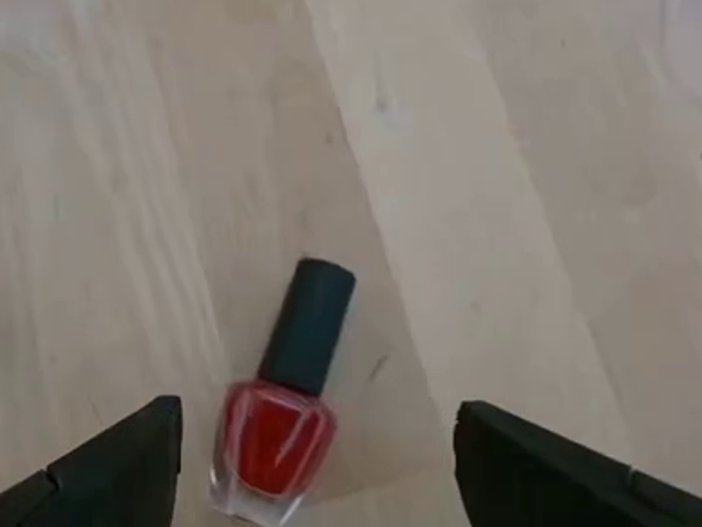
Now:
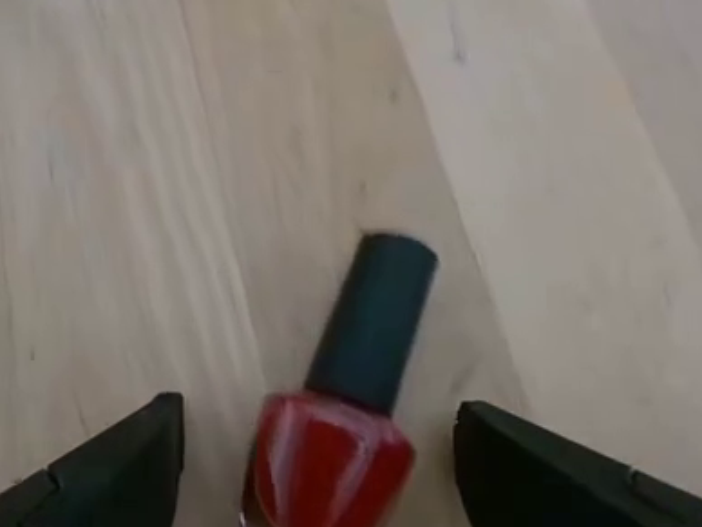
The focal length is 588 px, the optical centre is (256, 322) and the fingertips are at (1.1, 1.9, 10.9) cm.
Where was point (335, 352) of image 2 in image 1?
[279, 352]
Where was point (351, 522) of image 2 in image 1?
[292, 475]
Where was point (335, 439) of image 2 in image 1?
[280, 416]
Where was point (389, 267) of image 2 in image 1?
[319, 287]
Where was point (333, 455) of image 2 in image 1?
[279, 428]
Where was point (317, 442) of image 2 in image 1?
[267, 419]
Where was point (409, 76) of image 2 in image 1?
[341, 126]
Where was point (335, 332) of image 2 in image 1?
[279, 337]
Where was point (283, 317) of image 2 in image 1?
[242, 322]
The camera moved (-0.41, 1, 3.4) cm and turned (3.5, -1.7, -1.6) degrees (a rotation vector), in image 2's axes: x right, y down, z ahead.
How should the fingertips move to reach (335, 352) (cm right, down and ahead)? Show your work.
Same point in image 1: (279, 352)
Lens distortion: small
Corrected for the turn = (279, 352) rotated by (-3.5, 1.7, 1.6) degrees = (295, 389)
Disparity in x = 295 - 335 = -40 px
Pixels from centre = 295 - 256 = 39 px
Depth = (focal length * move right - pixels from centre * move ahead) / disparity = (588 * (-0.41) - 39 * 3.4) / (-40) = (-241.08 - 132.6) / (-40) = -373.68 / (-40) = 9.3 cm
Right of the camera = (x - centre x) * depth / focal length = (335 - 256) * 9.3 / 588 = 1.2 cm
Down from the camera = (y - centre y) * depth / focal length = (352 - 322) * 9.3 / 588 = 0.5 cm
From the fingertips = (right, down, depth) - fingertips = (1.2, 0.5, 9.3) - (1.1, 1.9, 10.9) = (0.1, -1.4, -1.6) cm
Would closing now pinch that exact spot? no
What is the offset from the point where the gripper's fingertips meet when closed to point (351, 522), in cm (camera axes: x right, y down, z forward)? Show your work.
Same point in image 1: (292, 475)
Lens distortion: small
Corrected for the turn = (292, 475) rotated by (-3.5, 1.7, 1.6) degrees = (305, 516)
Disparity in x = 305 - 351 = -46 px
Pixels from centre = 305 - 256 = 49 px
Depth = (focal length * move right - pixels from centre * move ahead) / disparity = (588 * (-0.41) - 49 * 3.4) / (-46) = (-241.08 - 166.6) / (-46) = -407.68 / (-46) = 8.9 cm
Right of the camera = (x - centre x) * depth / focal length = (351 - 256) * 8.9 / 588 = 1.4 cm
Down from the camera = (y - centre y) * depth / focal length = (522 - 322) * 8.9 / 588 = 3.0 cm
From the fingertips = (right, down, depth) - fingertips = (1.4, 3.0, 8.9) - (1.1, 1.9, 10.9) = (0.3, 1.1, -2.0) cm
Would closing now pinch that exact spot? yes
